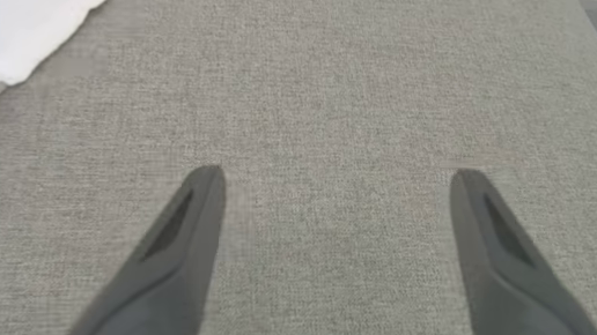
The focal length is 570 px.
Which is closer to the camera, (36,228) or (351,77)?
(36,228)

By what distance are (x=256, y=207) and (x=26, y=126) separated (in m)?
0.095

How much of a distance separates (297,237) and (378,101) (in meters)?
0.076

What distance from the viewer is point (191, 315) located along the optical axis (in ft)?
0.287

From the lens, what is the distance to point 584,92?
0.275m

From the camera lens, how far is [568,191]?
0.238m

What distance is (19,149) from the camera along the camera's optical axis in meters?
0.219

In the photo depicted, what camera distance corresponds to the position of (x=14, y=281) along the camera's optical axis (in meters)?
0.196

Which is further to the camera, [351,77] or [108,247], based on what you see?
[351,77]

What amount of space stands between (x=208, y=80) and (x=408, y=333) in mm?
129

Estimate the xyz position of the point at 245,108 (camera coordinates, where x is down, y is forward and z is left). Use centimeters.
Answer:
(-2.5, 24.1, 2.2)

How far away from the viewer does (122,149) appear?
223 millimetres

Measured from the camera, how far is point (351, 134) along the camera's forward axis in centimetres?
24.0

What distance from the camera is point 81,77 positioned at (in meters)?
0.240

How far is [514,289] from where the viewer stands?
81 millimetres

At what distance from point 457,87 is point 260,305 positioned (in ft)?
0.446

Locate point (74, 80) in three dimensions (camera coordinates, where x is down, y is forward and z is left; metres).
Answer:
(-0.036, 0.239, 0.093)

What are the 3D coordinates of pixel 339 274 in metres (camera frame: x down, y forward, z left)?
(0.037, 0.208, -0.015)

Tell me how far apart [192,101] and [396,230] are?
98 millimetres

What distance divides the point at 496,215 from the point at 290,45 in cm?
18.7
